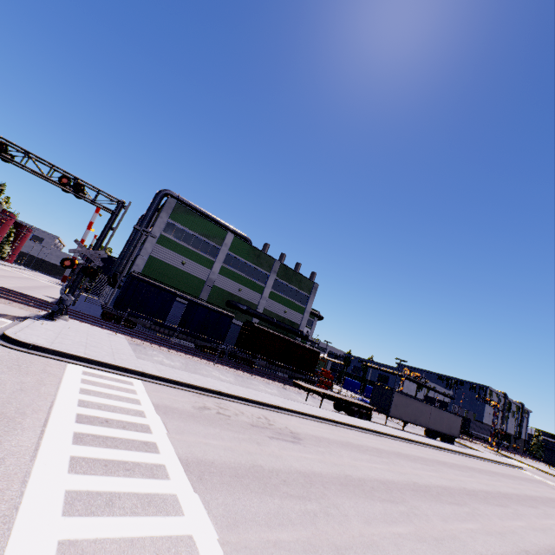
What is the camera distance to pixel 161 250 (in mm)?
31562

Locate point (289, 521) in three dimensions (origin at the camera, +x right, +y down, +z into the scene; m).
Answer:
(0.25, 5.12, 5.82)

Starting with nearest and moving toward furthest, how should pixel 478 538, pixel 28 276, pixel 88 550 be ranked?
pixel 88 550
pixel 478 538
pixel 28 276

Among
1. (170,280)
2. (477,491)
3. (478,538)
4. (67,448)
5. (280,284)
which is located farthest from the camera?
(280,284)

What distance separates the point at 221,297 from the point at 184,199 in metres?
12.9

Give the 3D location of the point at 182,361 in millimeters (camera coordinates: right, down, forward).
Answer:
(-7320, 6451, 21391)

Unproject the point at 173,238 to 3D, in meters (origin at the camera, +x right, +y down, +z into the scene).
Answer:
(-12.07, -4.59, 32.31)

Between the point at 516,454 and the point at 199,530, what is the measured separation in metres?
93.8

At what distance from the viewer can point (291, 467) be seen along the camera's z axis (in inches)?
344

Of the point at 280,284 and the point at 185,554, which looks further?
the point at 280,284

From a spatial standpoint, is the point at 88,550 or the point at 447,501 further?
the point at 447,501

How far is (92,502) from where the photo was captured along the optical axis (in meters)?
4.38

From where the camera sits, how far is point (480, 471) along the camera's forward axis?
22.5 meters

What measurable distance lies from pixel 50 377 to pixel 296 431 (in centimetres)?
1020

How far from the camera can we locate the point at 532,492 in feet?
71.0

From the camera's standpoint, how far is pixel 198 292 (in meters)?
33.8

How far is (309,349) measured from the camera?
36469 mm

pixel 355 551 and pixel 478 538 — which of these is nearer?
pixel 355 551

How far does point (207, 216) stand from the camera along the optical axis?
116ft

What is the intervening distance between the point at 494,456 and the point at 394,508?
44.1 meters

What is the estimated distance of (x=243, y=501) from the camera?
19.4 ft

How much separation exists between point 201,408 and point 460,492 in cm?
1315

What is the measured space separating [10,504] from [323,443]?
464 inches
